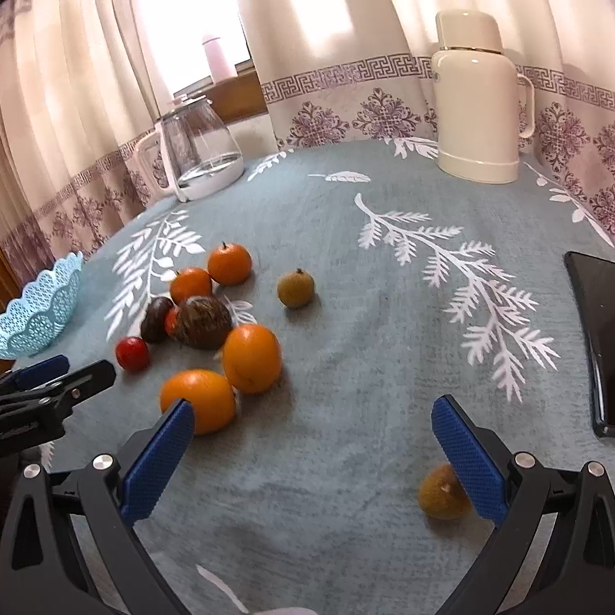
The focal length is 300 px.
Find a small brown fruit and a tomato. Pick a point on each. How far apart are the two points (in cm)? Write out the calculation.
Small brown fruit: pixel (297, 285), depth ≈ 20.9 cm
Tomato: pixel (133, 356), depth ≈ 19.9 cm
Gap across the image ≈ 14.1 cm
Depth gap = 20.9 − 19.9 = 1.0 cm
Distance = √(gap across the image² + depth gap²) = √(14.1² + 1.0²) = 14.1 cm
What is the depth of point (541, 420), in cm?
11.3
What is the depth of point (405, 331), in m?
0.179
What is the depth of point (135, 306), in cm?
28.0
